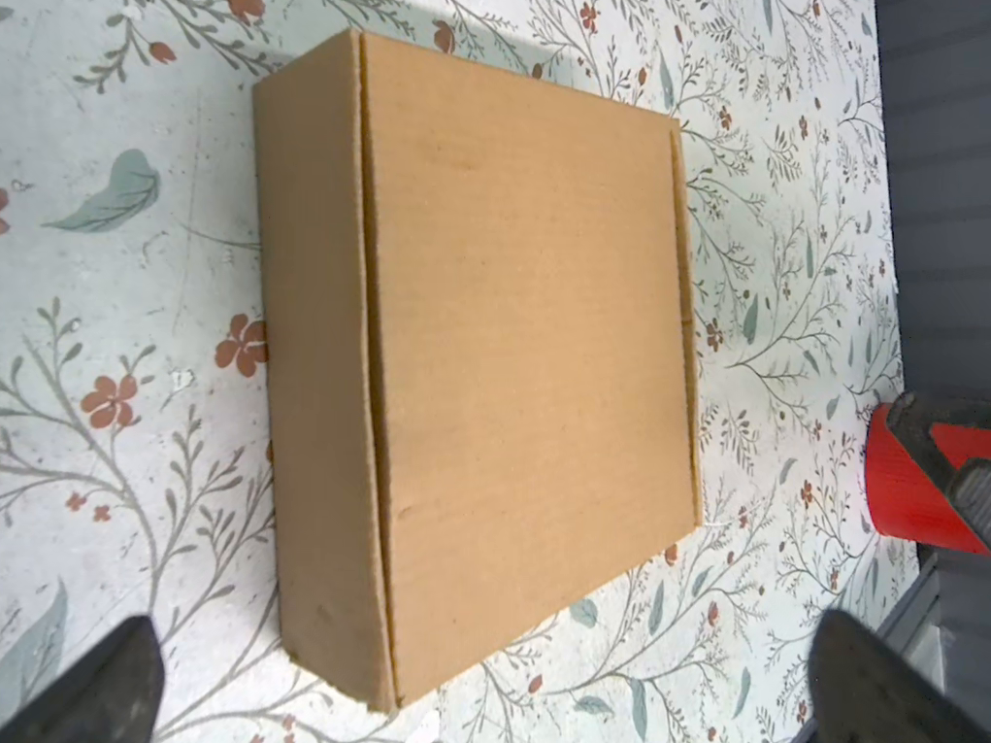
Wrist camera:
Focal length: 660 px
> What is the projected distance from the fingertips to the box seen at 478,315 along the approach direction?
Something like 94 millimetres.
